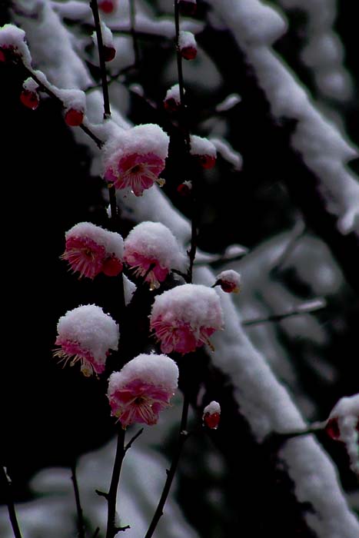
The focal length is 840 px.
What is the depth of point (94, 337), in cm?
29.5
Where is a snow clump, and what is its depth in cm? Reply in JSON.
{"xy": [87, 338], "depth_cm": 29.4}
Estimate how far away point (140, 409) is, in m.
0.297
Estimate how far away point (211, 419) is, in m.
0.329
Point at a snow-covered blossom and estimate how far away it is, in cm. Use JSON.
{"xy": [185, 317], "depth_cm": 29.0}
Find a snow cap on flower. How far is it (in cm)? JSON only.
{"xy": [142, 389], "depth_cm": 28.8}
